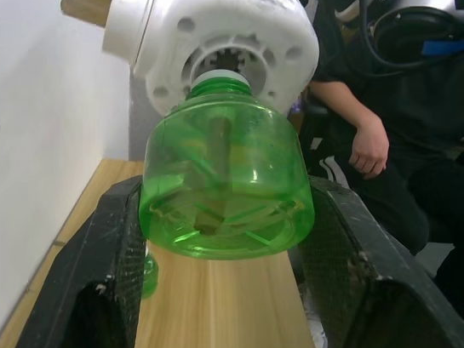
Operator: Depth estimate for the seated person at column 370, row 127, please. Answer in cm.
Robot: 87.6 cm
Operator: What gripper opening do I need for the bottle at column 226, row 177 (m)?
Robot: 0.039 m
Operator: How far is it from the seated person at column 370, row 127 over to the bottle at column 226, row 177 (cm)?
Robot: 93.8 cm
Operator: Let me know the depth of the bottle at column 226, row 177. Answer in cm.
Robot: 7.2 cm
